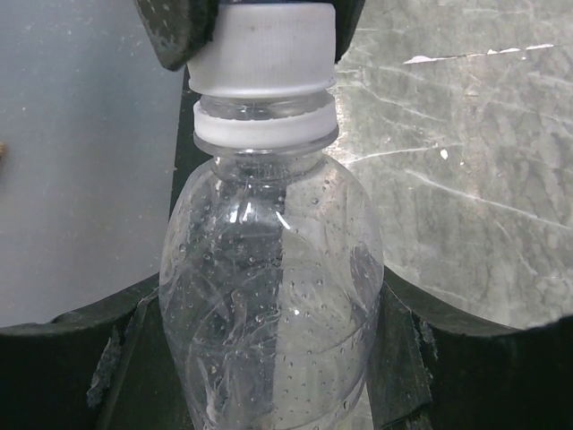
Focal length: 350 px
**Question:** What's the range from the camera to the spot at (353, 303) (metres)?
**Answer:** 0.081 metres

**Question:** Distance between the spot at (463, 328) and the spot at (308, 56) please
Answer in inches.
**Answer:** 2.3 inches

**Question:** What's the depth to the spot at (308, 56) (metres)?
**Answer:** 0.061 metres

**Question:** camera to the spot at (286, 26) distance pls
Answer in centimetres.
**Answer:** 5.7 centimetres

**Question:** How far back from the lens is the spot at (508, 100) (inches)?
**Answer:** 10.7 inches

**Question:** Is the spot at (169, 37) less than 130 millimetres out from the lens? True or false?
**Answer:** true

